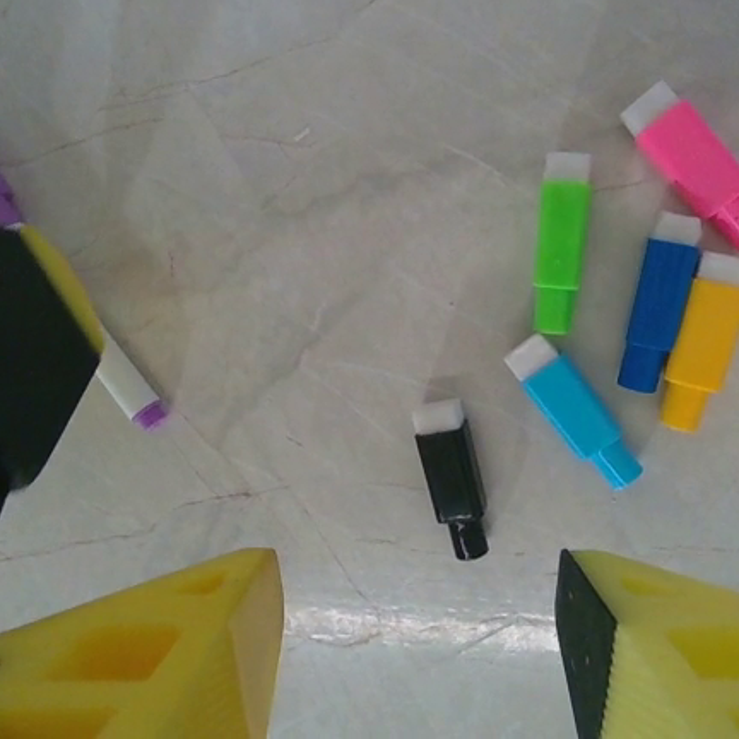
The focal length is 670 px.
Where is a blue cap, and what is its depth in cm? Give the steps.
Location: (644, 363)
Edges: (636, 391), (646, 348)
Size in pixels = √((646 - 636)² + (391 - 348)²) = 44 px
True size ≈ 1.1 cm
Distance = focal length × true size / size in pixels = 670 × 1.1 / 44 = 16.8 cm
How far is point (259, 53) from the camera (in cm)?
17.7
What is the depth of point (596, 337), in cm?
16.5
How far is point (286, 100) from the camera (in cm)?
17.7
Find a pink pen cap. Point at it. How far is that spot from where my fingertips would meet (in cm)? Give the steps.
Where the fingertips would meet: at (420, 584), depth ≈ 9.3 cm
Pink pen cap: at (669, 130), depth ≈ 14.6 cm
Forward = object depth - fingertip depth = 14.6 - 9.3 = 5.3 cm
Right of the fingertips ≈ 5.5 cm
Down from the fingertips ≈ -7.9 cm
Distance = √(forward² + right² + down²) = √(5.3² + 5.5² + (-7.9)²) = 11.0 cm
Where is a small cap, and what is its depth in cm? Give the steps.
Location: (685, 404)
Edges: (677, 430), (688, 387)
Size in pixels = √((688 - 677)² + (430 - 387)²) = 44 px
True size ≈ 1.1 cm
Distance = focal length × true size / size in pixels = 670 × 1.1 / 44 = 16.8 cm
